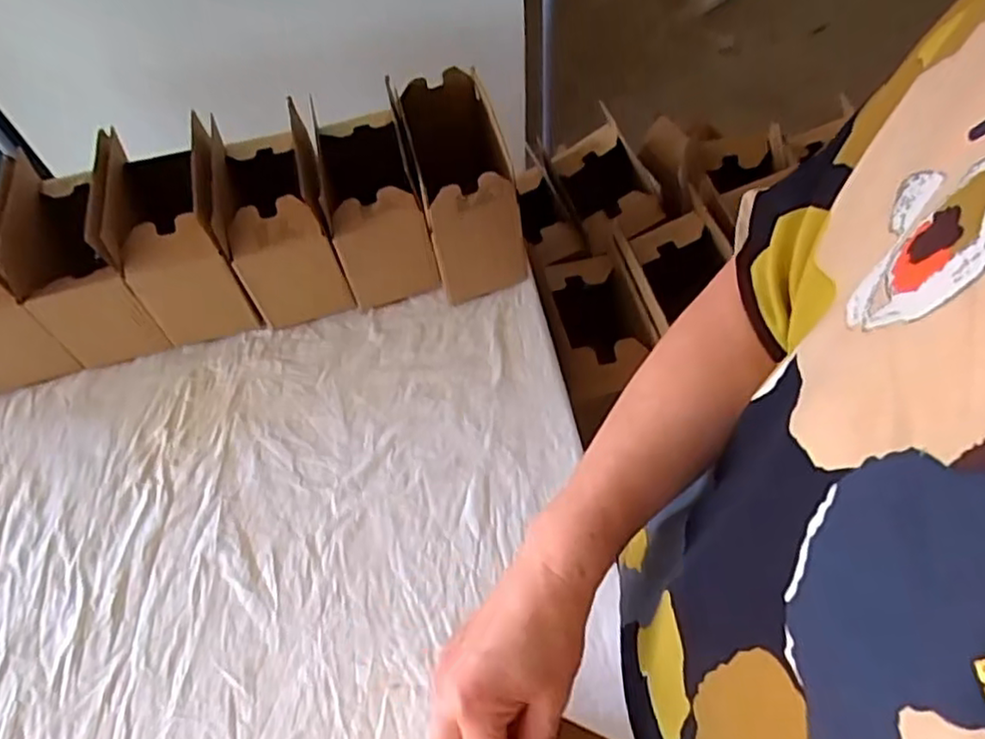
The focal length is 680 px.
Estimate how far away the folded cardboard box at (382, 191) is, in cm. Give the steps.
Edges: (313, 98), (369, 308)
Physical span ≈ 27.2 cm
Apparent span = √((369 − 313)² + (308 − 98)²) = 217 px
Distance from the camera = focal length × physical span / apparent span = 680 × 27.2 / 217 = 85.2 cm
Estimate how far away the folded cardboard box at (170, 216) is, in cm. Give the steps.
Edges: (112, 128), (174, 345)
Physical span ≈ 27.2 cm
Apparent span = √((174 − 112)² + (345 − 128)²) = 226 px
Distance from the camera = focal length × physical span / apparent span = 680 × 27.2 / 226 = 81.8 cm
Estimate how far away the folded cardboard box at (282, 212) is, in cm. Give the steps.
Edges: (213, 117), (269, 325)
Physical span ≈ 26.6 cm
Apparent span = √((269 − 213)² + (325 − 117)²) = 215 px
Distance from the camera = focal length × physical span / apparent span = 680 × 26.6 / 215 = 84.1 cm
